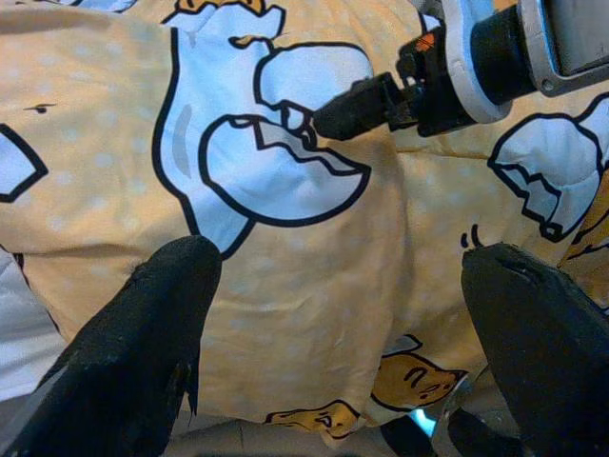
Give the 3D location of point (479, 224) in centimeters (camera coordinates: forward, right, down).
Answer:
(32.8, 14.5, -0.6)

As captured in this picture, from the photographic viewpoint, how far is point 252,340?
294 mm

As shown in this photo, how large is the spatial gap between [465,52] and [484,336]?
0.488ft

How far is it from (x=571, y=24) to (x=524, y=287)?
0.14 m

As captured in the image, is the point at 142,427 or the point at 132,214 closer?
the point at 142,427

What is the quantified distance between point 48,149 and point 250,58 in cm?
18.4

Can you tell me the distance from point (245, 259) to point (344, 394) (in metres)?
0.20

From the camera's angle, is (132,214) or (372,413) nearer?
(132,214)

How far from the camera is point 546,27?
0.539 ft

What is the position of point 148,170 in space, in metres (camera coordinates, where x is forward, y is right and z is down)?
(0.263, -0.110, -0.041)

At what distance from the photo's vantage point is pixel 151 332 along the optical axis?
6.4cm

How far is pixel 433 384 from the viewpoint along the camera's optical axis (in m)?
0.52

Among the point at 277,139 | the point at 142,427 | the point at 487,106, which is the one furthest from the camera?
the point at 277,139

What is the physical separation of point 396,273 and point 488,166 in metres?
0.12

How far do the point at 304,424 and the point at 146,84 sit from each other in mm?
363

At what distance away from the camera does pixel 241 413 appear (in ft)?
1.14

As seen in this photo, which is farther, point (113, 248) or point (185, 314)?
point (113, 248)

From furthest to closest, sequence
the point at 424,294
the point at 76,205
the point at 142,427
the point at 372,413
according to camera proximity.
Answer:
1. the point at 372,413
2. the point at 424,294
3. the point at 76,205
4. the point at 142,427

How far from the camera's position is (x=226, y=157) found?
282mm

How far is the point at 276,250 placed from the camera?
0.912 ft

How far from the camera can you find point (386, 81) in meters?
0.23

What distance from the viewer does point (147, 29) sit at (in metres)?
0.33

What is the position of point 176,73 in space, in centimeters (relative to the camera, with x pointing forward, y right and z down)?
(32.4, -11.2, -13.3)
